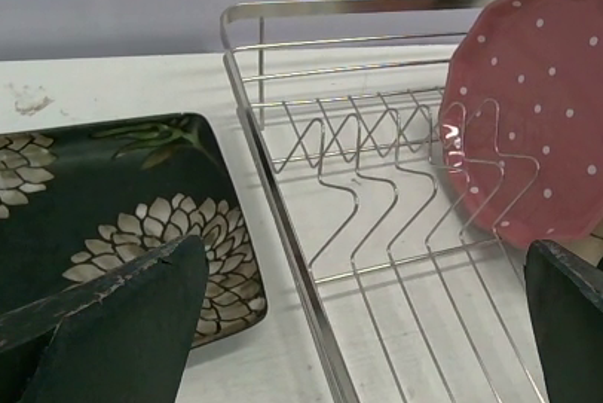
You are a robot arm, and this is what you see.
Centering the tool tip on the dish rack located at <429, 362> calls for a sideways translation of 1.5 inches right.
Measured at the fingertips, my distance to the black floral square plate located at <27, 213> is 13.4 inches.
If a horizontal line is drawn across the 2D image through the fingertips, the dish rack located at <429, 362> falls below it.
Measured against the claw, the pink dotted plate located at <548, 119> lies right.
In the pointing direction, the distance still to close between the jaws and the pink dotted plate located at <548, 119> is 8.9 inches.
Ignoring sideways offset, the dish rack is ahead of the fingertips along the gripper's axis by 3.2 inches.
